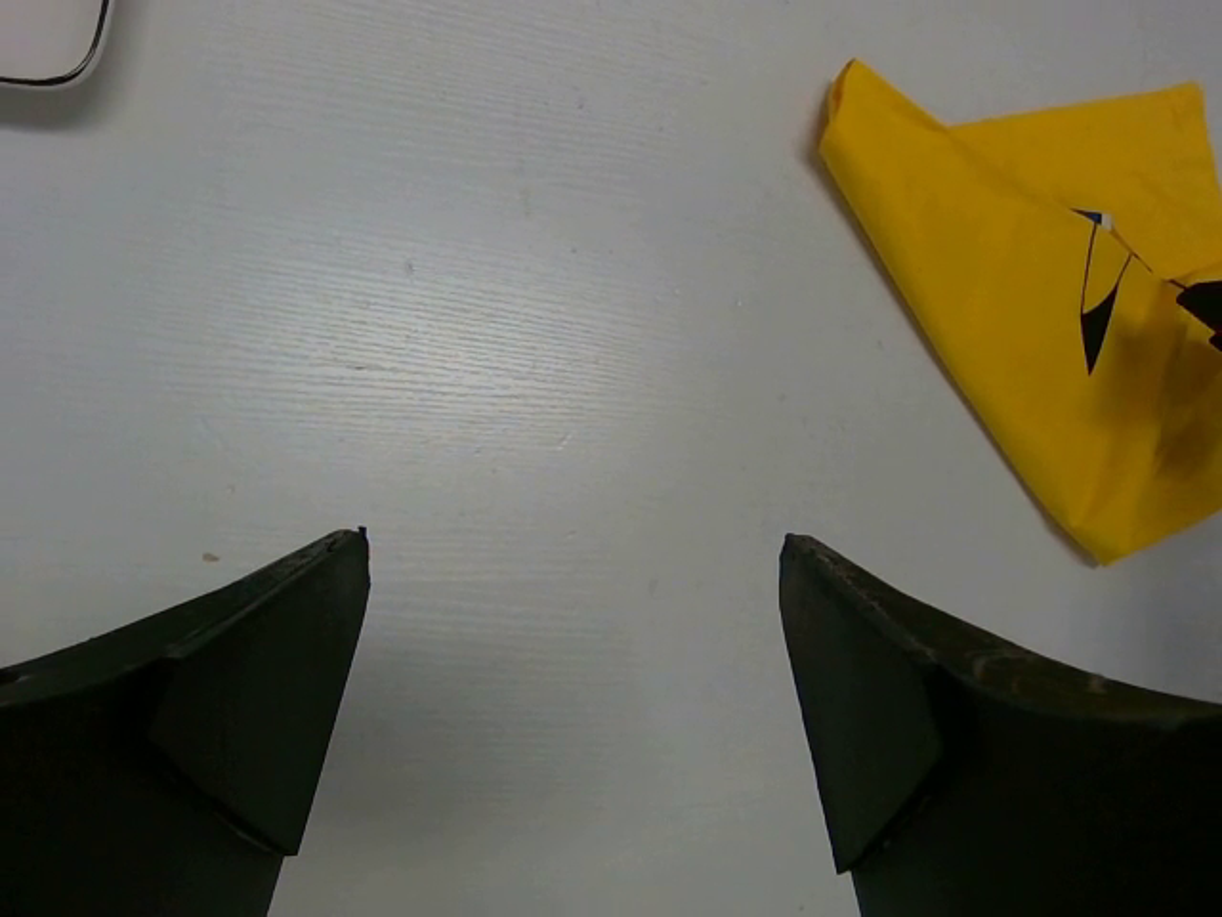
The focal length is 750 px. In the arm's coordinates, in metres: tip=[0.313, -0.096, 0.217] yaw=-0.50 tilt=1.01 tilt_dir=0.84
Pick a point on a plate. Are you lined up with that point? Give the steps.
Plate: at (39, 46)
Spot straight below the gripper: (436, 538)
Offset right in the image ≈ -0.162 m
Offset up in the image ≈ 0.197 m
Image right, in the arm's axes = (cos(yaw), sin(yaw)) = (cos(-0.50), sin(-0.50)) = (0.878, -0.479)
Image up, in the arm's axes = (-sin(yaw), cos(yaw)) = (0.479, 0.878)
Move = offset right × image right + offset up × image up = -0.162 × (0.878, -0.479) + 0.197 × (0.479, 0.878) = (-0.048, 0.251) m
Goal = tip + move = (0.313, -0.096) + (-0.048, 0.251) = (0.265, 0.155) m
Length of the move = √((-0.048)² + 0.251²) = 0.256 m
Lined up (within 0.02 m)? 0.256 ≥ 0.02, so no
